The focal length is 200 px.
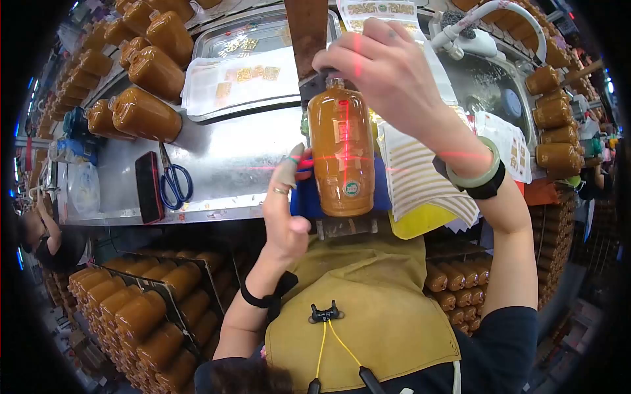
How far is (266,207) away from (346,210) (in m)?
0.104

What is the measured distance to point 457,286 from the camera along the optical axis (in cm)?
61.9

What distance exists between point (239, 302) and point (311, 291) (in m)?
0.145

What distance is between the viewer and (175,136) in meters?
0.347

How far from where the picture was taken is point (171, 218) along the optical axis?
14.02 inches

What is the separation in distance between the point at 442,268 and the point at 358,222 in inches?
26.31

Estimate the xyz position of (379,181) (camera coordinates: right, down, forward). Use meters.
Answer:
(0.096, -0.015, 0.331)

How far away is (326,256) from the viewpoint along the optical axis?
398 millimetres

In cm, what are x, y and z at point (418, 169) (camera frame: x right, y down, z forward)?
(18.1, -4.1, 35.0)

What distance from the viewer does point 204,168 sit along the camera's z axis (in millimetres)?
358

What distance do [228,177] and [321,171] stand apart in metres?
0.206

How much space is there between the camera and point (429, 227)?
35.6 cm

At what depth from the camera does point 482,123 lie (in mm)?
351

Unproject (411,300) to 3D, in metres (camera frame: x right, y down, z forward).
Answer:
(0.117, 0.144, 0.219)

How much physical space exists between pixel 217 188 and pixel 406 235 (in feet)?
1.239

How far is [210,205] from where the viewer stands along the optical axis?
0.356m

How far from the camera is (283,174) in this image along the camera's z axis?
24.2cm
